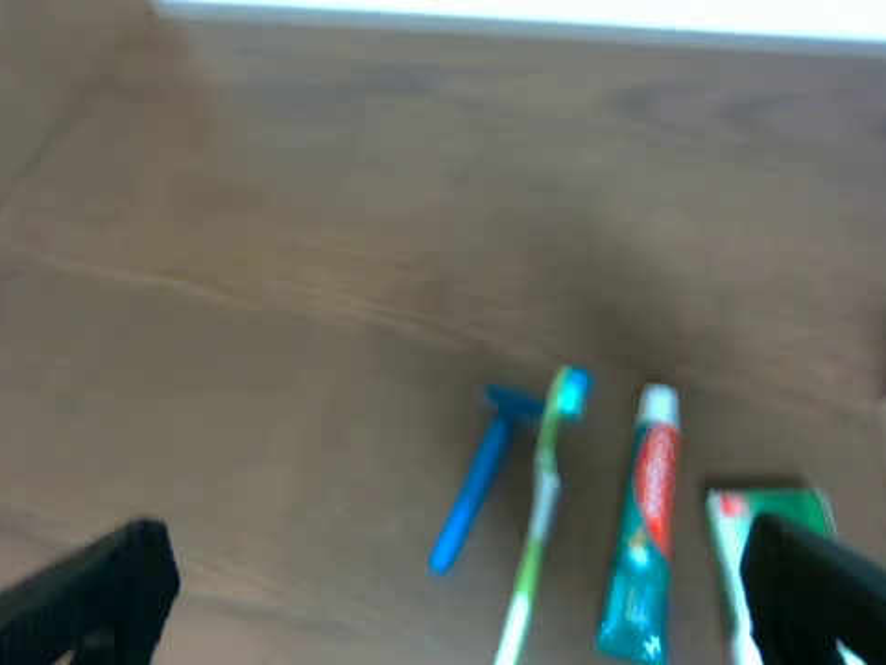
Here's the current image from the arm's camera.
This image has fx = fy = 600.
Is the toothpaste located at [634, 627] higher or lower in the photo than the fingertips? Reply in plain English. The toothpaste located at [634, 627] is lower in the photo.
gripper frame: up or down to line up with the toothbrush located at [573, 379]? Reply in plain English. You'd move down.
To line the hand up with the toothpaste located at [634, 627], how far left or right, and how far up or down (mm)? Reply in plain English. The offset is 96mm right and 192mm down.
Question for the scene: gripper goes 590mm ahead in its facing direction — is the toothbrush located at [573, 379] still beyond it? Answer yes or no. No
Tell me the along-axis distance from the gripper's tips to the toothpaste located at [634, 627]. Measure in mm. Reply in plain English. 133mm in the pointing direction.
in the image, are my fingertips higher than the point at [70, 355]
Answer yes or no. No.
